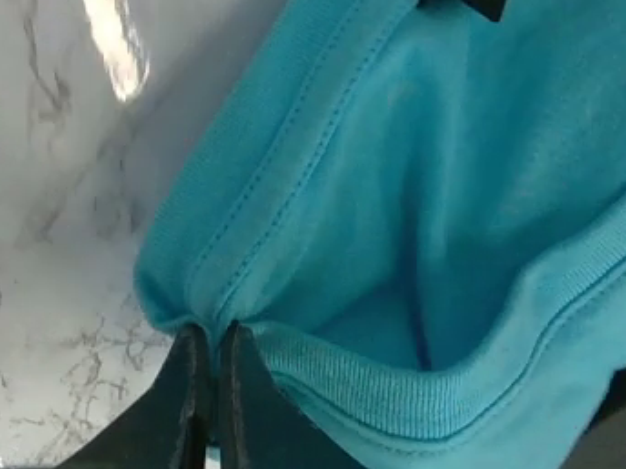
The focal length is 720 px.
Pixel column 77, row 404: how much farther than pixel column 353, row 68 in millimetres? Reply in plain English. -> About 32 mm further away.
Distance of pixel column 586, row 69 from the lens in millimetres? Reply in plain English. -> Pixel column 586, row 69 sits about 170 mm away.
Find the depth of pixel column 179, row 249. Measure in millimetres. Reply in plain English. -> It's about 139 mm away.
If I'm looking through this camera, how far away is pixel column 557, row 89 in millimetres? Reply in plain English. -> Depth: 169 mm.
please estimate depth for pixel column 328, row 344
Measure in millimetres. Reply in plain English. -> 139 mm from the camera.
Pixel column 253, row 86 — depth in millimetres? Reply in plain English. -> About 144 mm from the camera.
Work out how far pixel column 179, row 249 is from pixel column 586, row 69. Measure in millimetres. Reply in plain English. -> They're about 101 mm apart.
